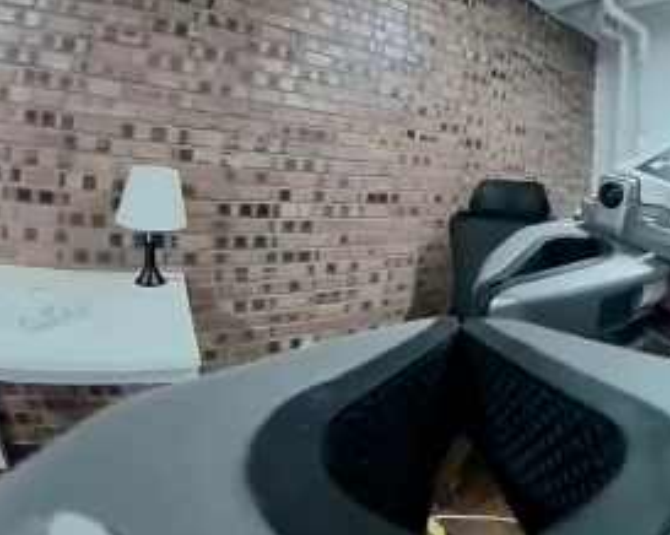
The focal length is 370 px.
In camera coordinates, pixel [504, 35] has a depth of one hundred sixty-five centimetres.
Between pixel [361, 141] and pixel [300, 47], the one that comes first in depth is pixel [300, 47].
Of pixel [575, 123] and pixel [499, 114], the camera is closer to pixel [499, 114].
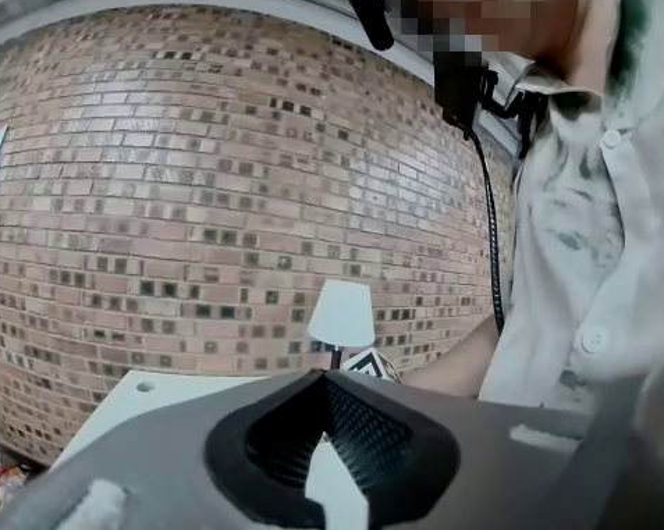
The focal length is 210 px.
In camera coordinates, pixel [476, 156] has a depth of one hundred twenty centimetres.
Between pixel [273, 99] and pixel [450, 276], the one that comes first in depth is pixel [273, 99].
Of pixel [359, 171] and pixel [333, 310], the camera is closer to pixel [333, 310].
